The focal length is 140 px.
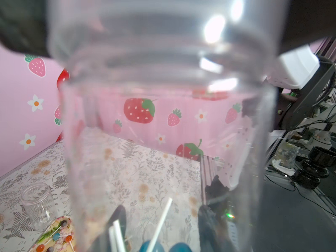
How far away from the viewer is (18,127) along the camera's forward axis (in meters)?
0.499

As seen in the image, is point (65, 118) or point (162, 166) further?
point (162, 166)

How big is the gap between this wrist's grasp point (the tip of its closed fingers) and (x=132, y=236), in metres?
0.370

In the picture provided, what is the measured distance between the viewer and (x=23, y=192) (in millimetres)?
422

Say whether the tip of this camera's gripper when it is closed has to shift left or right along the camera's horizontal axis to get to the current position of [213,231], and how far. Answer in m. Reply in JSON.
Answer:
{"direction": "right", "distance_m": 0.147}

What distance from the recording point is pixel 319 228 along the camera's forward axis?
50.9cm

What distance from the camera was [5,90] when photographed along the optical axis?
448mm

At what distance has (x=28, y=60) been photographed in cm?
50.3

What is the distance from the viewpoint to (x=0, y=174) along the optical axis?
457 millimetres

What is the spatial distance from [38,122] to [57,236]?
0.437 meters

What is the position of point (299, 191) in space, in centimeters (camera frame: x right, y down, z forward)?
(59.7, 28.0, 64.6)

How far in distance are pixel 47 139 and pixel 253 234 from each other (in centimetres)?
87.9

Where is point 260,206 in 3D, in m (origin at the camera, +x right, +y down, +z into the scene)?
(0.355, 0.291, 0.544)

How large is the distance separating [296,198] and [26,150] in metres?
1.135

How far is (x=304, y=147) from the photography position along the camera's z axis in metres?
0.931

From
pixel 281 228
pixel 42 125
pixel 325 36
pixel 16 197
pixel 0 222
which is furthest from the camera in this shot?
pixel 42 125

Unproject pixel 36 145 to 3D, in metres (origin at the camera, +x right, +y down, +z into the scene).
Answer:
(-0.557, 0.077, 0.571)

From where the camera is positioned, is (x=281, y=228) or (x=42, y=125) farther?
(x=42, y=125)

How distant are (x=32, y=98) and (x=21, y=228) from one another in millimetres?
422

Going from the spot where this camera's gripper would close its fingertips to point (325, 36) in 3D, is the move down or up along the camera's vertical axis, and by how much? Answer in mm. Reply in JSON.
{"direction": "up", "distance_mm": 88}

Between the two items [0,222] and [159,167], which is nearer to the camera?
[0,222]

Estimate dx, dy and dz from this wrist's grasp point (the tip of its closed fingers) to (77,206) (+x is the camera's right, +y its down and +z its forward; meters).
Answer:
(-0.277, 0.178, 0.323)

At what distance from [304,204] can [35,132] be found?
114.0cm

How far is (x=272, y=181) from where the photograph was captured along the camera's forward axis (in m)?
0.672

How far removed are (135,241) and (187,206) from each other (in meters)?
0.211

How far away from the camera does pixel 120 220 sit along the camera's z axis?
41.3 cm

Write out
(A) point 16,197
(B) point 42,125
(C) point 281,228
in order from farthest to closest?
(B) point 42,125
(C) point 281,228
(A) point 16,197
